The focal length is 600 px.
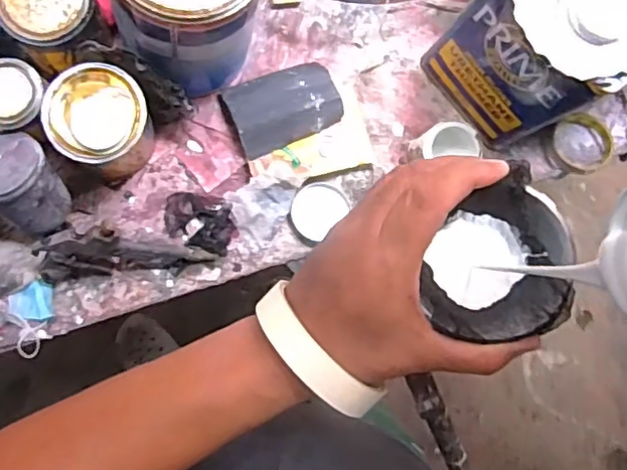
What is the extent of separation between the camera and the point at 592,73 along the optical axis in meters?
0.572

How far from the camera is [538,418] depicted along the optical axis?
159.6 cm

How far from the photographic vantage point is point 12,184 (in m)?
0.574

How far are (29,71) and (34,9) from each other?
0.077 m

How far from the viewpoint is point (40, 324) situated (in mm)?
692

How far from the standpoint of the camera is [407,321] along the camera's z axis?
0.972 feet

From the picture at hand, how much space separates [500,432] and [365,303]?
56.05 inches

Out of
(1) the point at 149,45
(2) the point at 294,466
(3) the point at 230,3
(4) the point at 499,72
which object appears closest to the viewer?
(2) the point at 294,466

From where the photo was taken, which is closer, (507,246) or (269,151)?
(507,246)

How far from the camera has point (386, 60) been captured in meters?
0.811

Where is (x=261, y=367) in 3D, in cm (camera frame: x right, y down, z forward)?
(-2.9, 7.0, 32.2)

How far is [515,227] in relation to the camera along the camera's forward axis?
315 millimetres

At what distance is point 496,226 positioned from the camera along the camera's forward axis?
314 millimetres

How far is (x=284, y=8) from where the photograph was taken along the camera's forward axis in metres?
0.784

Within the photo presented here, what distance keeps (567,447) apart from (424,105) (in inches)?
46.13

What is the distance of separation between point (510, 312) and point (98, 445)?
0.759 feet

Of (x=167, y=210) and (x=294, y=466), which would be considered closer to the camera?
(x=294, y=466)

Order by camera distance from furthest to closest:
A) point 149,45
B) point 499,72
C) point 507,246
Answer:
point 499,72 → point 149,45 → point 507,246

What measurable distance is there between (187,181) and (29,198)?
0.206m

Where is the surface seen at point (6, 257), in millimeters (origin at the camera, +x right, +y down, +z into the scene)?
(-364, 26, 680)

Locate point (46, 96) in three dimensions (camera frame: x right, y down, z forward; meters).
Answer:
(-0.278, -0.145, 0.593)

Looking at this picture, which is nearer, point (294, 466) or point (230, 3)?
point (294, 466)

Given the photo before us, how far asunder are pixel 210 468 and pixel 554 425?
143.1cm
